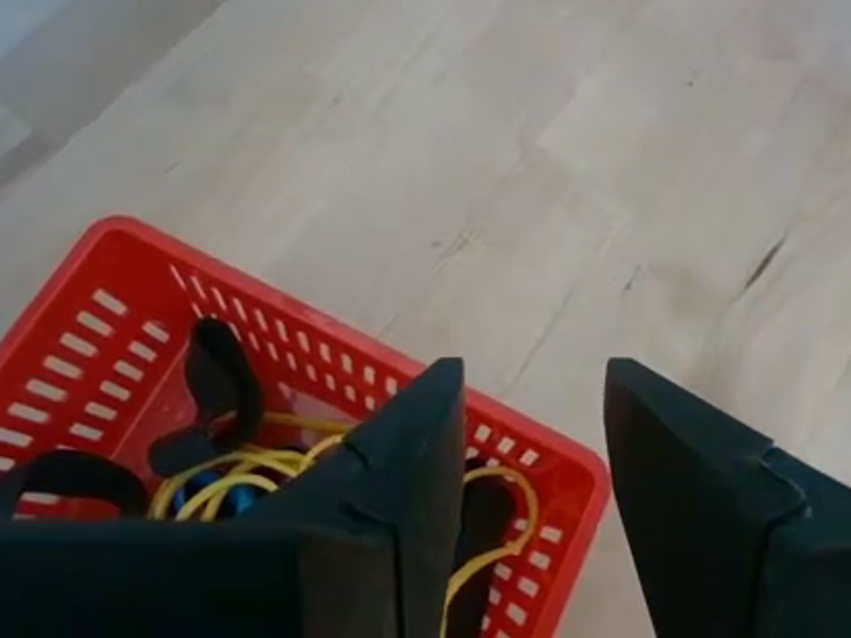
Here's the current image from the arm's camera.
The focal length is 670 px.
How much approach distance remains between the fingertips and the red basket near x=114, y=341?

81 mm.

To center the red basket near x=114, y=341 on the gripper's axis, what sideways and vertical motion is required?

Left: 116 mm, down: 31 mm.

